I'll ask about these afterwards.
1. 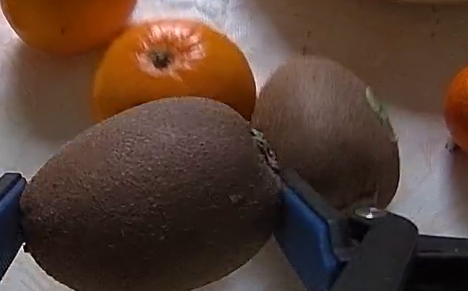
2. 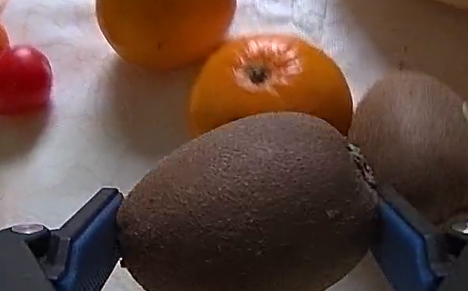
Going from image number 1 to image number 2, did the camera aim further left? yes
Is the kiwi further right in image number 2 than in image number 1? yes
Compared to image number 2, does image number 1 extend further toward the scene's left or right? right
